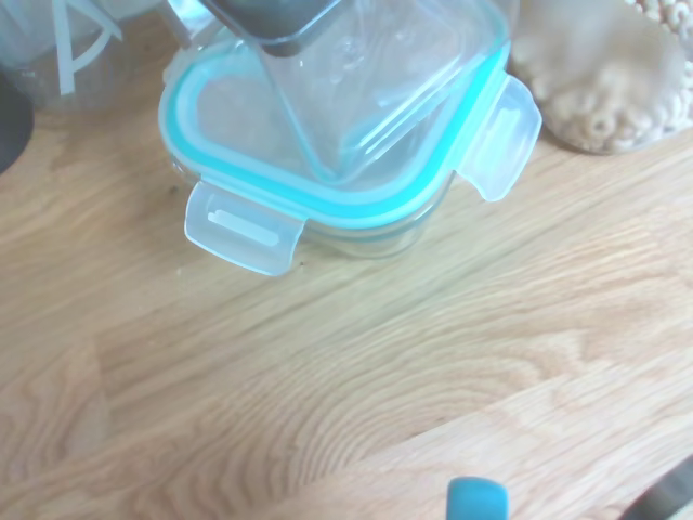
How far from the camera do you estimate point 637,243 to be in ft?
0.968

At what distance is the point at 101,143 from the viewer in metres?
0.365

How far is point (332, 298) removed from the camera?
305 millimetres

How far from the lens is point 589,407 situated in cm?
26.8

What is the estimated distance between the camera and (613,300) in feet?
0.936

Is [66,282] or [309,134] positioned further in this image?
[66,282]

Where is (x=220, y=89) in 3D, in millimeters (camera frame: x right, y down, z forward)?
(-59, -76, 284)

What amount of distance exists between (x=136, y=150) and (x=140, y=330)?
107 mm

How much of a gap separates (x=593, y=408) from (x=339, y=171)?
14.2 cm

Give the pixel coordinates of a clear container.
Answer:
(335, 142)

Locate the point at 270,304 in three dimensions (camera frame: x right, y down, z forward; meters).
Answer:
(-0.041, 0.020, 0.309)

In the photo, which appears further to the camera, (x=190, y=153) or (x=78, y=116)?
(x=78, y=116)

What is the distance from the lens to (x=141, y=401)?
29.8 centimetres

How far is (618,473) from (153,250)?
23.6 centimetres

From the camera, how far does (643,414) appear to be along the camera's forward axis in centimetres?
26.4

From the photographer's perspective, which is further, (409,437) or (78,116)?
(78,116)

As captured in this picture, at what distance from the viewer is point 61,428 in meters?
0.298

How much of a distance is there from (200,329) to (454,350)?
11.9cm
